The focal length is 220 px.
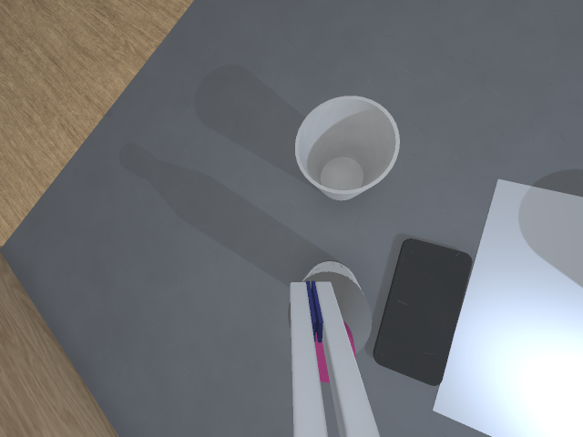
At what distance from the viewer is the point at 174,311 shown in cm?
31.0

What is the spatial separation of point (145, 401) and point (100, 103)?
202.1cm

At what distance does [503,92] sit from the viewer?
252 mm

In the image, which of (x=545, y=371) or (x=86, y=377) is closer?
(x=545, y=371)

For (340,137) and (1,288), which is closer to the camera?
(340,137)

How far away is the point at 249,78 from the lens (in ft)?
1.05

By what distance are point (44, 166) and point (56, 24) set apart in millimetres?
1169

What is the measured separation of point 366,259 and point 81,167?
48.4cm

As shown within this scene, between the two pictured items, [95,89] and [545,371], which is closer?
[545,371]

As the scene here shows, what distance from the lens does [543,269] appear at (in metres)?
0.23

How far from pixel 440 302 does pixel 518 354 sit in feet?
0.29

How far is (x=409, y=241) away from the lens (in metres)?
0.25

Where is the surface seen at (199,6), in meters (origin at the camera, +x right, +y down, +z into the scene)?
(-0.151, -0.345, 0.352)

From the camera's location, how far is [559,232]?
0.23 meters

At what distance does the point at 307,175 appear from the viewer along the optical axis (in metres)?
0.18

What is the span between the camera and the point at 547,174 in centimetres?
23.6

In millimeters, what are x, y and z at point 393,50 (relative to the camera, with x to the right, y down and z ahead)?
(133, -220, 283)
